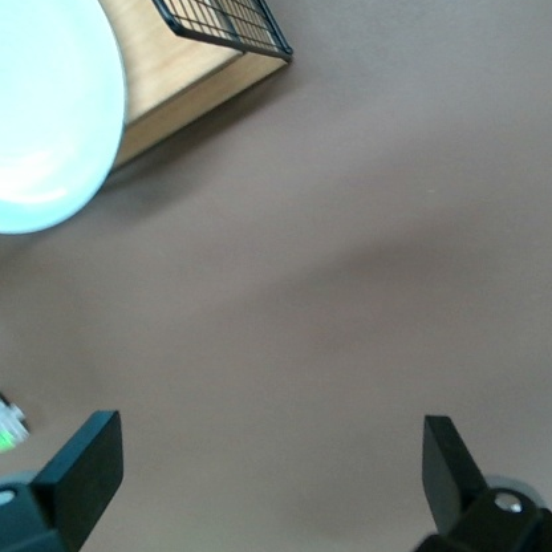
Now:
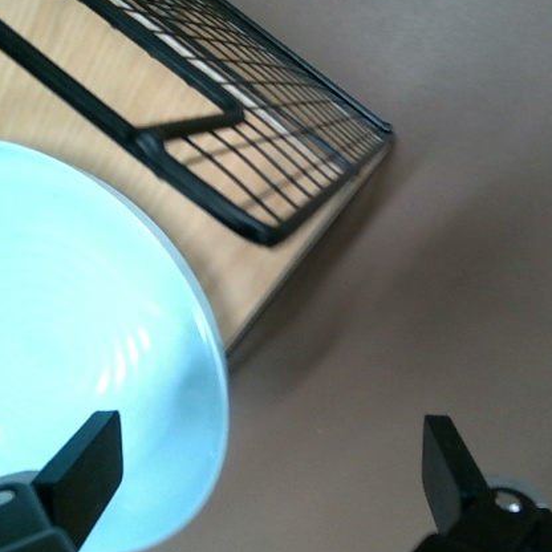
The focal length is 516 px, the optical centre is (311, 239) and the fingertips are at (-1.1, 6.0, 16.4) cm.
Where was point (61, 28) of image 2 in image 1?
out of view
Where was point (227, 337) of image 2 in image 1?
[129, 116]
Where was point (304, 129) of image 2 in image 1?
[222, 11]
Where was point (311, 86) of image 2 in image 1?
out of view
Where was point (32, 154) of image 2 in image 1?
out of view
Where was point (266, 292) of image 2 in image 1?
[163, 98]
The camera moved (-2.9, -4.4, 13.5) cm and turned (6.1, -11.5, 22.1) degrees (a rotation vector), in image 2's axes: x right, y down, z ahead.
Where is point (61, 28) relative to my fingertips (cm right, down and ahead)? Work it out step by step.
Match in image 1: out of view, so can't triangulate
Depth ≈ 17.9 cm
Right of the camera ≈ -8.8 cm
Down from the camera ≈ -7.4 cm
Offset = (right, down, depth) - fingertips = (-8.8, -7.4, 17.9) - (-1.1, 6.0, 16.4) = (-7.7, -13.4, 1.5) cm
Between the fingers? no
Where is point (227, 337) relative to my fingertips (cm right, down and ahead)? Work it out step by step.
Match in image 1: (129, 116)
Lens distortion: small
Without the rotation = (129, 116) rotated by (-6.1, 11.5, -22.1) degrees = (218, 230)
Shift in y = 230 - 337 = -107 px
Pixels from centre = 230 - 239 = -9 px
Depth = (focal length · move down - pixels from centre · move ahead) / shift = (516 · (-4.4) - (-9) · 13.5) / (-107) = (-2270.4 - (-121.5)) / (-107) = -2148.9 / (-107) = 20.1 cm
Right of the camera = (x - centre x) · depth / focal length = (227 - 311) · 20.1 / 516 = -3.3 cm
Down from the camera = (y - centre y) · depth / focal length = (337 - 239) · 20.1 / 516 = 3.8 cm
Offset = (right, down, depth) - fingertips = (-3.3, 3.8, 20.1) - (-1.1, 6.0, 16.4) = (-2.2, -2.2, 3.7) cm
Between the fingers? no
